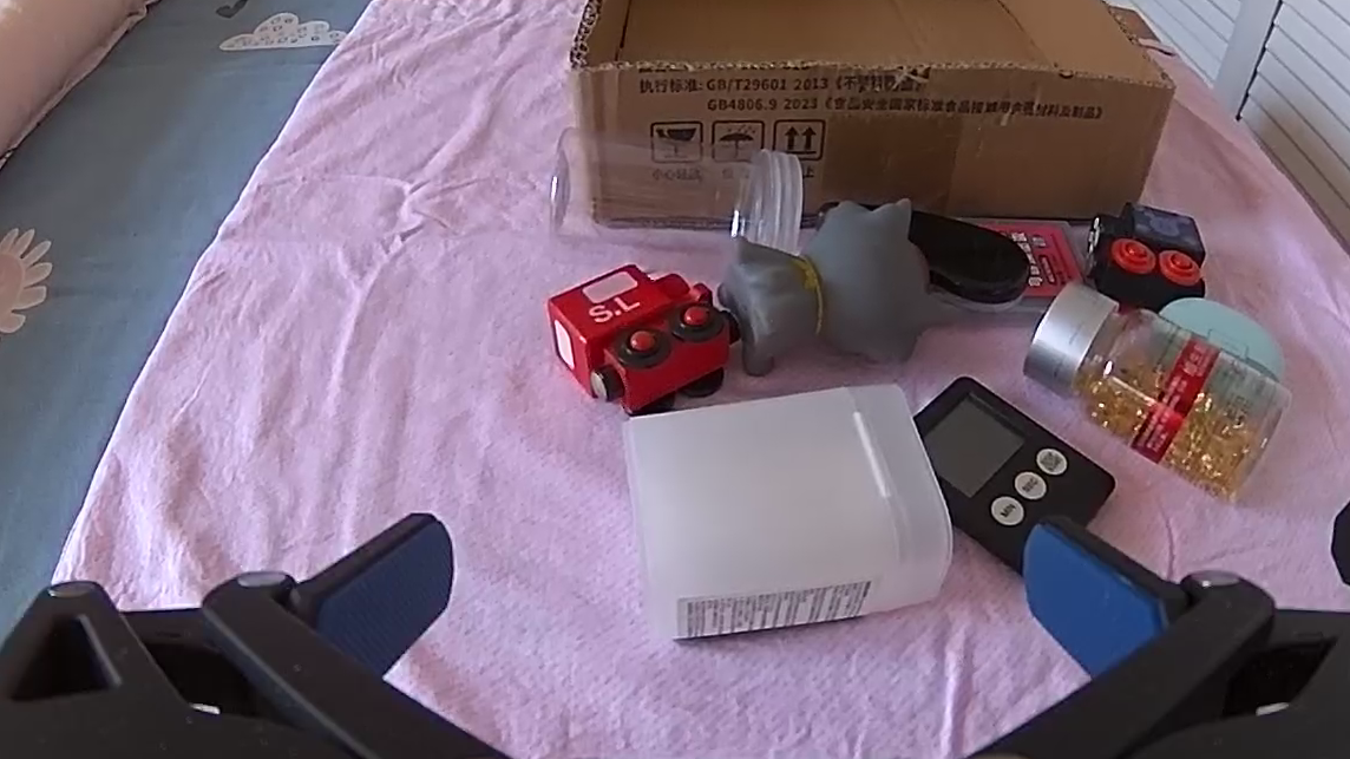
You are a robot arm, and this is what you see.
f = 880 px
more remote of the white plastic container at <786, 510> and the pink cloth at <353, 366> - The pink cloth.
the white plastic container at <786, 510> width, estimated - 8.3 cm.
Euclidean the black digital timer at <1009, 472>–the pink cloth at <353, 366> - 24.0 cm.
